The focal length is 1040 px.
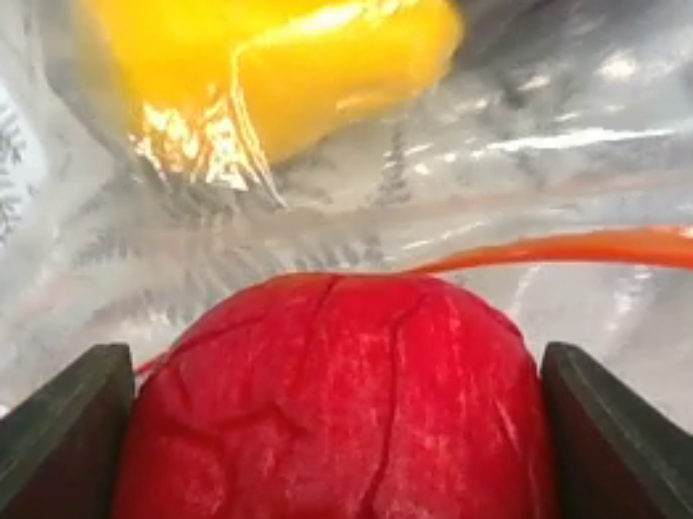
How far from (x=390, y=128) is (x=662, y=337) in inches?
3.56

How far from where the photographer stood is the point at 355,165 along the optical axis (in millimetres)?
283

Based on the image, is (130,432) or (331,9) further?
(331,9)

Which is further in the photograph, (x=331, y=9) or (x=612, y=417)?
(x=331, y=9)

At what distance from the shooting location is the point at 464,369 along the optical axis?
12.7 centimetres

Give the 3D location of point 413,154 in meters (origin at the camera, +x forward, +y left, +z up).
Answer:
(0.282, -0.018, 0.028)

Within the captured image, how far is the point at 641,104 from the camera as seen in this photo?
28.0 cm

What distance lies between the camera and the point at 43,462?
0.325 feet

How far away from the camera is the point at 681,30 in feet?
0.933

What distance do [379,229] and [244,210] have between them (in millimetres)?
37

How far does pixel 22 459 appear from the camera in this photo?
99 millimetres

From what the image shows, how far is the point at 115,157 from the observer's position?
0.955ft

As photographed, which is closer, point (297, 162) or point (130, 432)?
point (130, 432)

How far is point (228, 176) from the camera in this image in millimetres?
245

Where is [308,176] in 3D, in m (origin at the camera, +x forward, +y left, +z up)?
(0.284, 0.010, 0.023)

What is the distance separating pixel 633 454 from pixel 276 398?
0.042m

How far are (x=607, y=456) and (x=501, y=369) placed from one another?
0.090 ft

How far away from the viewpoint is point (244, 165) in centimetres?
24.3

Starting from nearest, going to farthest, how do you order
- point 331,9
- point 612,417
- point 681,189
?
point 612,417 → point 331,9 → point 681,189

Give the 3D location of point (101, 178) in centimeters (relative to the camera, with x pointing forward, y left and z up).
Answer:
(29.0, 6.8, 2.3)

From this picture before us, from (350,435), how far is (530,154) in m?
0.175

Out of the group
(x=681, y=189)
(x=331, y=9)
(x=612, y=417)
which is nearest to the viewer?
(x=612, y=417)

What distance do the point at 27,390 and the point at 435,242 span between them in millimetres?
114
